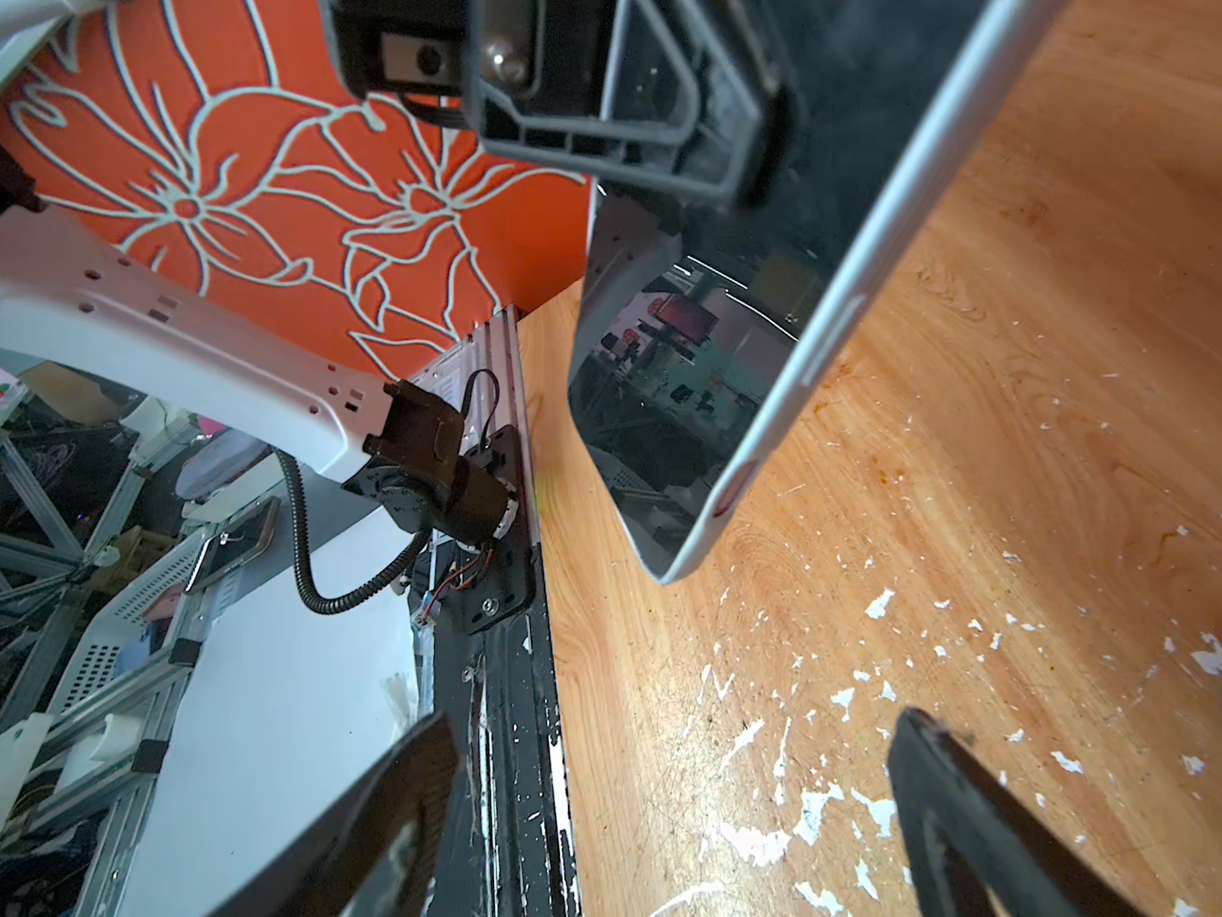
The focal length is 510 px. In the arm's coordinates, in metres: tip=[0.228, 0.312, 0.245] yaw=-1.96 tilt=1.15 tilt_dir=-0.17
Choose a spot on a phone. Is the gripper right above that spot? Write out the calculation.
Phone: at (742, 288)
Where the gripper would land: (869, 802)
Gap right in the image ≈ 0.033 m (measured parallel to the ground, though from here the point appears left of the landing spot)
Gap up in the image ≈ 0.061 m
Image right, in the arm's axes = (cos(yaw), sin(yaw)) = (cos(-1.96), sin(-1.96)) = (-0.379, -0.925)
Image up, in the arm's axes = (-sin(yaw), cos(yaw)) = (0.925, -0.379)
Move = gap right · image right + gap up · image up = 0.033 · (-0.379, -0.925) + 0.061 · (0.925, -0.379) = (0.044, -0.054) m
New position = tip + move = (0.228, 0.312) + (0.044, -0.054) = (0.272, 0.258) m
Distance to move = √(0.044² + (-0.054)²) = 0.070 m
Lined up (within 0.02 m)? 0.070 ≥ 0.02, so no
